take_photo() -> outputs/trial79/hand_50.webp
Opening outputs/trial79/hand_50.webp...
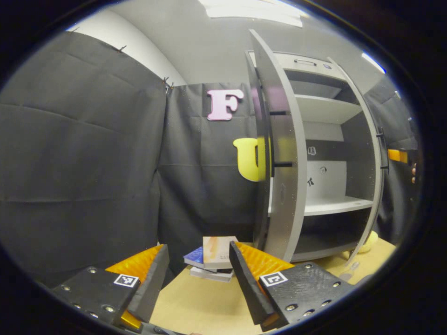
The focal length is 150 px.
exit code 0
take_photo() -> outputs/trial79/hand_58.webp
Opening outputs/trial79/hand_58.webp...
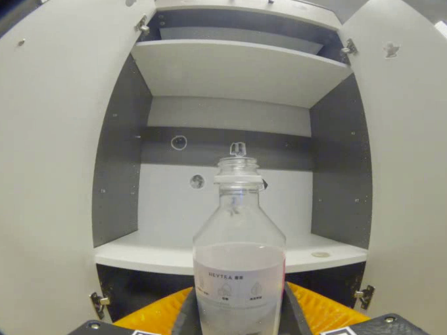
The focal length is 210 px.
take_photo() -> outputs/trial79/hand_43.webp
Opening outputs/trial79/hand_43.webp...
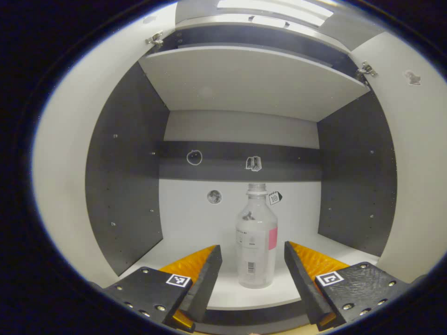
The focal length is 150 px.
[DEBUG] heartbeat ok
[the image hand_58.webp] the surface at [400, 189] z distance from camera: 24.2 cm
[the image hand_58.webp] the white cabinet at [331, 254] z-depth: 30.5 cm
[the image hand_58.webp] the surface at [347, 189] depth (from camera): 40.2 cm
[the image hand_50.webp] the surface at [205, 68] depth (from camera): 229.8 cm
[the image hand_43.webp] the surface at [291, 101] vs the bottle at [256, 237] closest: the bottle at [256, 237]
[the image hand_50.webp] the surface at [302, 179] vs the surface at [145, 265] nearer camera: the surface at [145, 265]
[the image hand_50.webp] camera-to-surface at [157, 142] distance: 99.1 cm
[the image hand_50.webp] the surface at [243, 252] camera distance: 12.1 cm
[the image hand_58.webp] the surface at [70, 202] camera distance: 22.9 cm
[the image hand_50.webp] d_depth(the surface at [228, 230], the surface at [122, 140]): 22.9 cm
